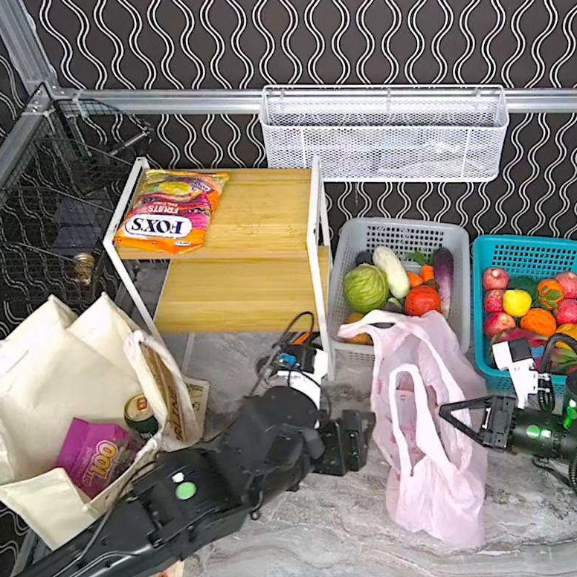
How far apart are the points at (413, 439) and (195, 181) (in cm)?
50.6
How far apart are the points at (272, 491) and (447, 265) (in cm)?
72.3
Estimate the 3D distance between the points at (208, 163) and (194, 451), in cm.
71.6
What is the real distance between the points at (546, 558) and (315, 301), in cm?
52.8
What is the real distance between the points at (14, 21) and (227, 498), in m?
0.811
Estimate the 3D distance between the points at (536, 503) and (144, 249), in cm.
71.9
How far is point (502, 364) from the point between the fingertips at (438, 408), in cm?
10.2
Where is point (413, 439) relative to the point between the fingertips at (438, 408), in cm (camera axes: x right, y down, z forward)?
-4.4, 1.8, -11.3
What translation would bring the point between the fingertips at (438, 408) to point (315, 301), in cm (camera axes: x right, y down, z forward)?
-17.4, -14.8, 12.4
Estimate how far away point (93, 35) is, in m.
0.886
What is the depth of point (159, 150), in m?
1.058
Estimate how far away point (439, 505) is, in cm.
70.1
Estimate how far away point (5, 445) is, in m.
0.682
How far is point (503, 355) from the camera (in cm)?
71.1
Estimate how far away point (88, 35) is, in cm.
88.8
